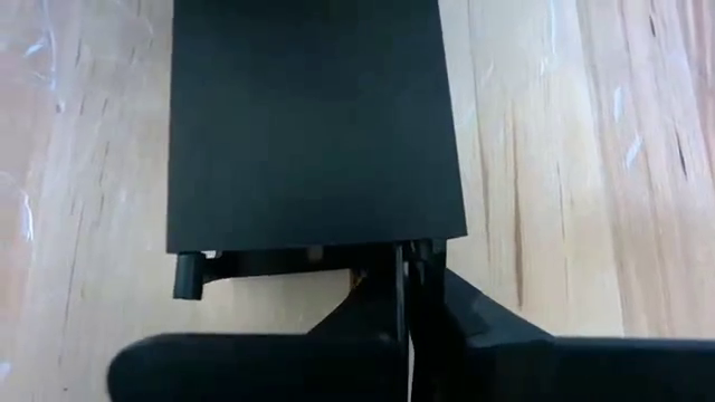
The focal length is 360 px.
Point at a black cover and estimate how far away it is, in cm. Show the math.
Location: (314, 150)
Endpoints: (171, 126), (451, 126)
Size in pixels = 451 - 171 = 280 px
Physical size ≈ 5.3 cm
Distance from the camera = focal length * physical size / size in pixels = 360 * 5.3 / 280 = 6.8 cm
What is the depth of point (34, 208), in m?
0.091
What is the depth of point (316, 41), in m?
0.072
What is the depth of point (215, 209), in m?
0.065
